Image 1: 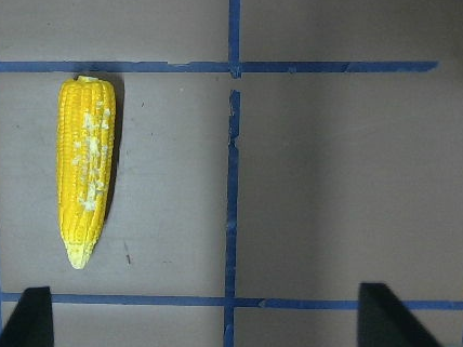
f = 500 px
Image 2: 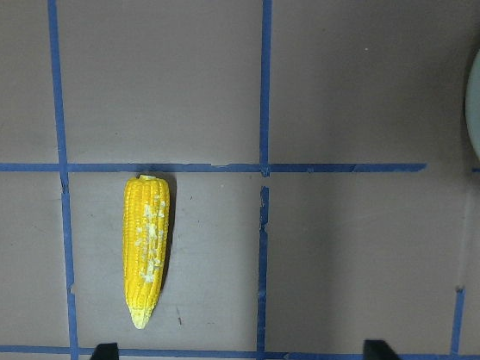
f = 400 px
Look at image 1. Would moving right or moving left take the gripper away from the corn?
Right.
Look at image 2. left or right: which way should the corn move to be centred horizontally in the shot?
Right.
